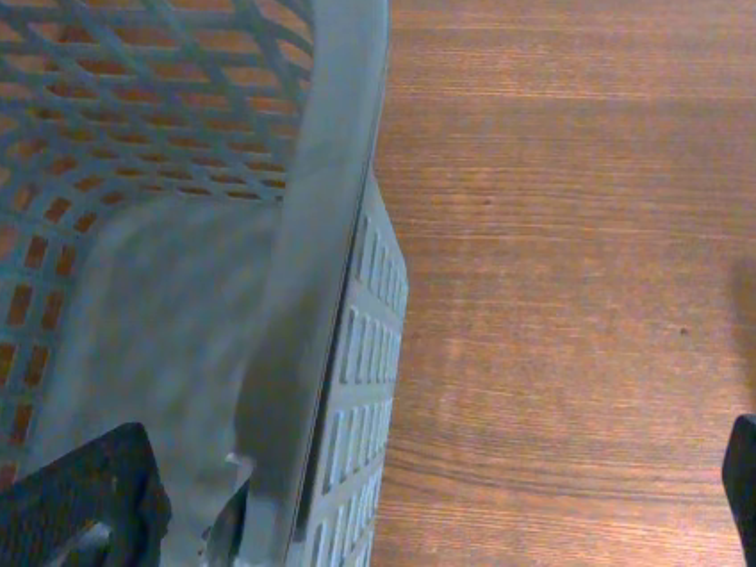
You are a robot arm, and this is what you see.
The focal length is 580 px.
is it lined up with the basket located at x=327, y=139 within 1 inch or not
no
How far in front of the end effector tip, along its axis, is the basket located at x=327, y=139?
5.0 centimeters
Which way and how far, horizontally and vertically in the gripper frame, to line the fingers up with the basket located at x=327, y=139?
2.4 centimeters left / 3.8 centimeters up
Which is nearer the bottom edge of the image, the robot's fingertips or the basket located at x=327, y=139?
the robot's fingertips
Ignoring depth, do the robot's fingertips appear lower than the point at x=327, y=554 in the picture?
no
